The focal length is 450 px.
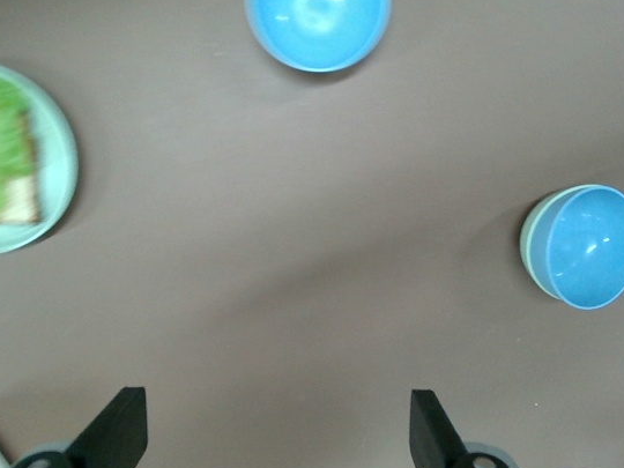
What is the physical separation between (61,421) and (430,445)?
573mm

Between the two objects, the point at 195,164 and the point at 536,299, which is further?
the point at 536,299

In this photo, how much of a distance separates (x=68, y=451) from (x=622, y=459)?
0.74m

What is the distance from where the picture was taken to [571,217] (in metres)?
0.52

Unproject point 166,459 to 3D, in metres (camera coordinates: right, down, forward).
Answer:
(-0.185, 0.288, 0.569)

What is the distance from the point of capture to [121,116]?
48.9 centimetres

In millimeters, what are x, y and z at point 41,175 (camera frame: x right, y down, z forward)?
(-300, -65, 489)

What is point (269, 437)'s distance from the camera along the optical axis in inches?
22.57

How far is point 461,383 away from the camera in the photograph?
22.73 inches

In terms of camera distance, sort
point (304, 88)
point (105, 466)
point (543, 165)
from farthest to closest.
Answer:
point (543, 165), point (304, 88), point (105, 466)

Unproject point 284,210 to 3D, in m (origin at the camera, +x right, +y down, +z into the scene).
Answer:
(-0.032, -0.027, 0.520)

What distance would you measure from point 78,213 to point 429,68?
1.410ft

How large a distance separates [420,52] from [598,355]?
0.45 meters

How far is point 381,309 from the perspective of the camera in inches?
21.69

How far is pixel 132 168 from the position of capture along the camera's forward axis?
50.0cm

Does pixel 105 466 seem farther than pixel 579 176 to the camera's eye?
No

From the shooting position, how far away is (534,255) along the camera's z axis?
0.49 meters

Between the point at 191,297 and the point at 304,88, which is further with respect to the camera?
the point at 191,297

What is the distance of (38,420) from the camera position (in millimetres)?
547

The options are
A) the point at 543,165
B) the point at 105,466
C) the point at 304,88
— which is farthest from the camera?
the point at 543,165

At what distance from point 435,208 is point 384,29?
0.21 meters

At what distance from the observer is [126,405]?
135 millimetres

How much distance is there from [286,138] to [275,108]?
0.04 metres
